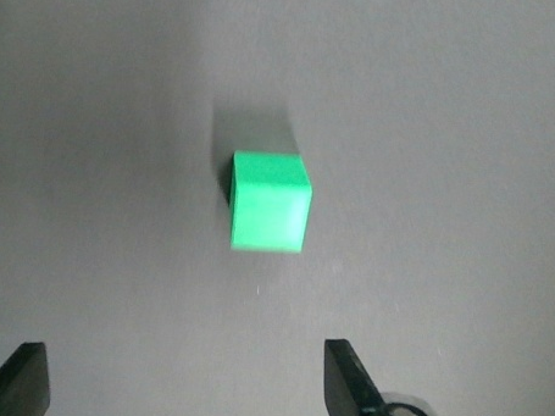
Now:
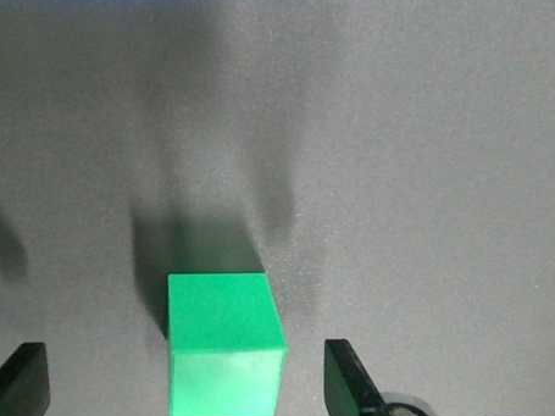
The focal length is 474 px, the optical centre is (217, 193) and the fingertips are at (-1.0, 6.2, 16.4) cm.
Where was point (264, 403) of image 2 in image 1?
[295, 234]
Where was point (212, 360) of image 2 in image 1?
[262, 192]
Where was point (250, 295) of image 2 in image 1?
[289, 163]
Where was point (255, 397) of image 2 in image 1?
[290, 227]
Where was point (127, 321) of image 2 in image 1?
[203, 186]
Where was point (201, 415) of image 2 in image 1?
[253, 240]
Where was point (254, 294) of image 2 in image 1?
[292, 163]
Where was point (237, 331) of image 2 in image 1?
[280, 177]
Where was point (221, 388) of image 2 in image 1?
[267, 218]
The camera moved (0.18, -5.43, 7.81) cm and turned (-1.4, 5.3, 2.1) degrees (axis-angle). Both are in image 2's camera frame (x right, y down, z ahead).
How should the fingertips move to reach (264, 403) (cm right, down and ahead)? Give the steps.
Match in image 1: (295, 234)
Lens distortion: small
With the camera's turn undone = (295, 234) rotated by (1.4, -5.3, -2.1) degrees = (252, 220)
Disparity in y = 220 - 403 = -183 px
Pixels from centre = 220 - 193 = 27 px
Depth = (focal length * move down - pixels from centre * move ahead) / disparity = (474 * (-5.43) - 27 * 7.81) / (-183) = (-2573.82 - 210.87) / (-183) = -2784.69 / (-183) = 15.2 cm
Right of the camera = (x - centre x) * depth / focal length = (264 - 217) * 15.2 / 474 = 1.5 cm
Down from the camera = (y - centre y) * depth / focal length = (403 - 193) * 15.2 / 474 = 6.7 cm
Offset = (right, down, depth) - fingertips = (1.5, 6.7, 15.2) - (-1.0, 6.2, 16.4) = (2.5, 0.5, -1.2) cm
If I closed now, would that point be between the fingertips? maybe
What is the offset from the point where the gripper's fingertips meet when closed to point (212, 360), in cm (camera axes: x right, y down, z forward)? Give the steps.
Match in image 1: (262, 192)
Lens distortion: small
With the camera's turn undone = (262, 192) rotated by (1.4, -5.3, -2.1) degrees = (218, 180)
Disparity in y = 180 - 360 = -180 px
Pixels from centre = 180 - 193 = -13 px
Depth = (focal length * move down - pixels from centre * move ahead) / disparity = (474 * (-5.43) - (-13) * 7.81) / (-180) = (-2573.82 - (-101.53)) / (-180) = -2472.29 / (-180) = 13.7 cm
Right of the camera = (x - centre x) * depth / focal length = (212 - 217) * 13.7 / 474 = -0.1 cm
Down from the camera = (y - centre y) * depth / focal length = (360 - 193) * 13.7 / 474 = 4.8 cm
Offset = (right, down, depth) - fingertips = (-0.1, 4.8, 13.7) - (-1.0, 6.2, 16.4) = (0.9, -1.4, -2.7) cm
If I closed now, would that point be between the fingertips? maybe
